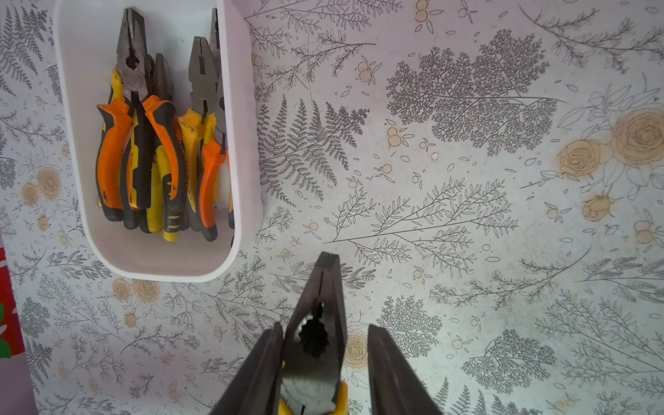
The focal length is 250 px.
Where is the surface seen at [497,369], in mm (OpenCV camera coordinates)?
(152, 139, 236)

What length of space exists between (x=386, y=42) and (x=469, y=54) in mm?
68

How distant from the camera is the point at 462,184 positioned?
0.22 metres

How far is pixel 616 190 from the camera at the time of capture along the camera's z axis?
200mm

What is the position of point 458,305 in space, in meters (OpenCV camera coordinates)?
(0.116, 0.084, 0.234)

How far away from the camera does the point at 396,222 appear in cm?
23.4

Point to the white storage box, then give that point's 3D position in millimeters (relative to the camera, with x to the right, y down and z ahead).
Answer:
(85, 103), at (-223, -88, 215)

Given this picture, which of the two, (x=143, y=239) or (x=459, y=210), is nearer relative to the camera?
(x=459, y=210)

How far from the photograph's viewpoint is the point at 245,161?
201 mm

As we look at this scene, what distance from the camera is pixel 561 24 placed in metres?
0.19

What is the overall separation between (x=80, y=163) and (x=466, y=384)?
402mm

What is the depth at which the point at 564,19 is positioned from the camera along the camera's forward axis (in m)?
0.19

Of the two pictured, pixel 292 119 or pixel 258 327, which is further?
pixel 258 327

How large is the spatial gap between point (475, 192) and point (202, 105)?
251 mm

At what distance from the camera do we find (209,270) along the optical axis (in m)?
0.21

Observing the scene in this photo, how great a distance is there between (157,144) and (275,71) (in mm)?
127

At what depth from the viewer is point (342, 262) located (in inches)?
9.76

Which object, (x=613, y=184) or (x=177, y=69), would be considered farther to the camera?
(x=177, y=69)
